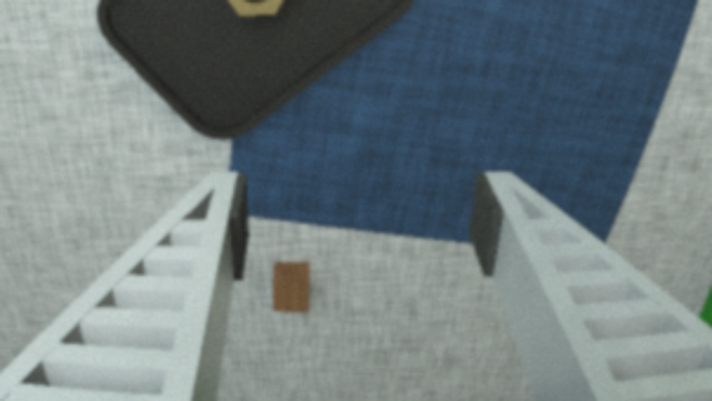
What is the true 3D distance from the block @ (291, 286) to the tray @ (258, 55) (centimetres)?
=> 18.1 centimetres
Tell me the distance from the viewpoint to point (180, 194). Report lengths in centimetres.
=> 49.7 centimetres
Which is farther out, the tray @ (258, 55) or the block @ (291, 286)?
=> the block
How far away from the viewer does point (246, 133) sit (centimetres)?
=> 46.9 centimetres
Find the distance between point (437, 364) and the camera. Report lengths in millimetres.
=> 610 millimetres
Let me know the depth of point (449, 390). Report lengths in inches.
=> 24.9 inches
